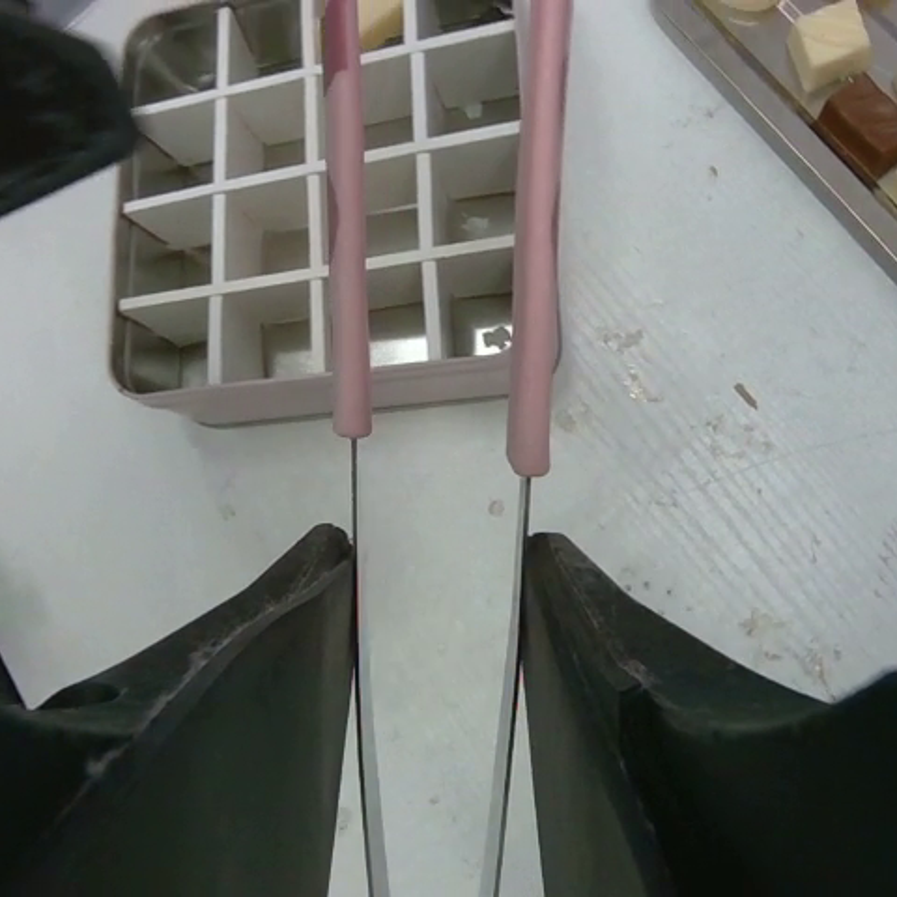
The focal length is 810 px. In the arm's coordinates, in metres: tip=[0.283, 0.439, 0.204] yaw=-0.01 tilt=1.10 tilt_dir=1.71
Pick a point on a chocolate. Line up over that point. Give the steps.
Chocolate: at (864, 126)
Where the gripper would land: (570, 586)
Gap right in the picture ≈ 0.121 m
Gap up in the picture ≈ 0.175 m
Picture right, in the arm's axes = (cos(yaw), sin(yaw)) = (cos(-0.01), sin(-0.01)) = (1.000, -0.010)
Picture up, in the arm's axes = (-sin(yaw), cos(yaw)) = (0.010, 1.000)
Move = gap right × picture right + gap up × picture up = 0.121 × (1.000, -0.010) + 0.175 × (0.010, 1.000) = (0.123, 0.174) m
Target = tip + move = (0.283, 0.439) + (0.123, 0.174) = (0.406, 0.613) m
Distance to move = √(0.123² + 0.174²) = 0.213 m
Lined up before the move (within 0.02 m)? 0.213 ≥ 0.02, so no
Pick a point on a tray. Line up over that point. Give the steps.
Tray: at (219, 284)
Where the gripper would land: (570, 586)
Gap right in the picture ≈ -0.133 m
Gap up in the picture ≈ 0.121 m
Picture right, in the arm's axes = (cos(yaw), sin(yaw)) = (cos(-0.01), sin(-0.01)) = (1.000, -0.010)
Picture up, in the arm's axes = (-sin(yaw), cos(yaw)) = (0.010, 1.000)
Move = gap right × picture right + gap up × picture up = -0.133 × (1.000, -0.010) + 0.121 × (0.010, 1.000) = (-0.132, 0.122) m
Target = tip + move = (0.283, 0.439) + (-0.132, 0.122) = (0.151, 0.561) m
Distance to move = √((-0.132)² + 0.122²) = 0.180 m
Lined up before the move (within 0.02 m)? 0.180 ≥ 0.02, so no
